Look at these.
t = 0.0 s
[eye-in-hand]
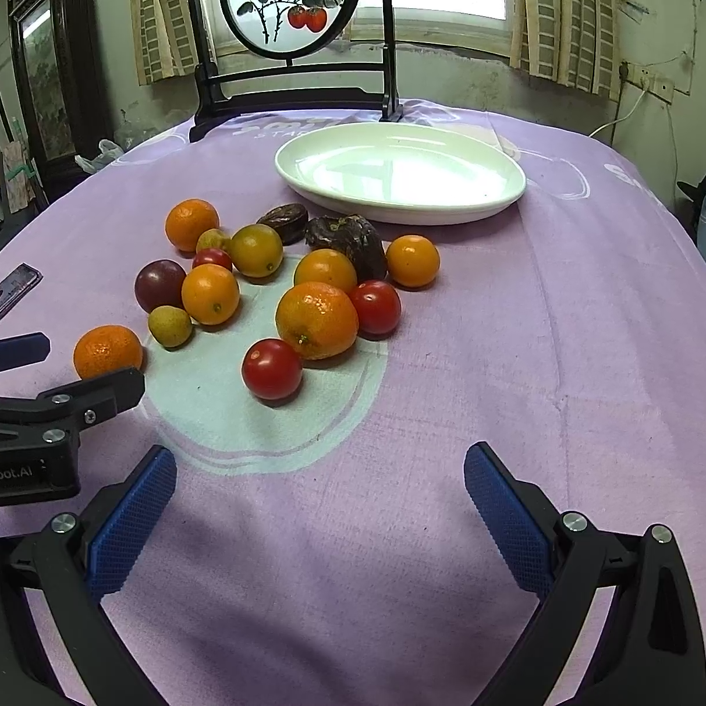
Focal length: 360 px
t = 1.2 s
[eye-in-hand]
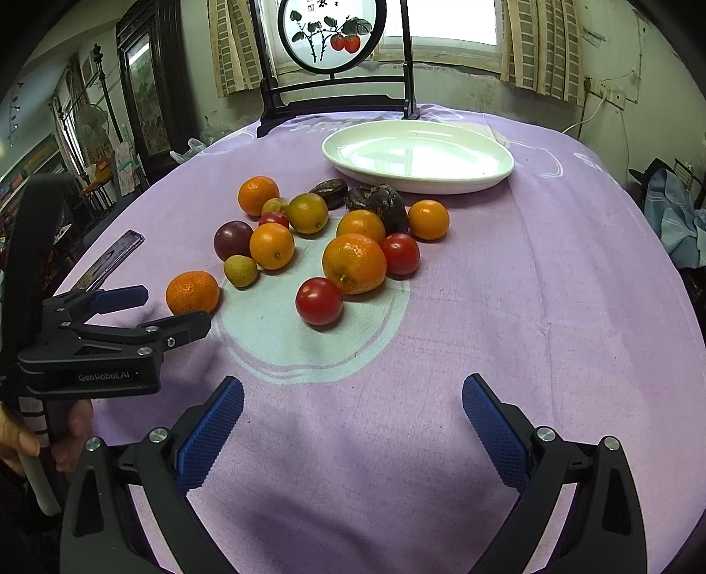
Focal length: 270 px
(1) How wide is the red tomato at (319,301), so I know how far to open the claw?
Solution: 1.2 inches.
